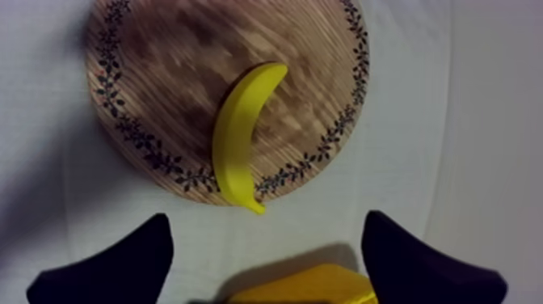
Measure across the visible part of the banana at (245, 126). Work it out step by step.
Real span ~ 12.9 cm
Edges: (233, 204), (256, 66)
Apparent span = sqrt((256 - 233)**2 + (204 - 66)**2) = 140 px
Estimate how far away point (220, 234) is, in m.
0.313
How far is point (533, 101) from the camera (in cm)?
35.6
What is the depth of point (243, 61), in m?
0.289
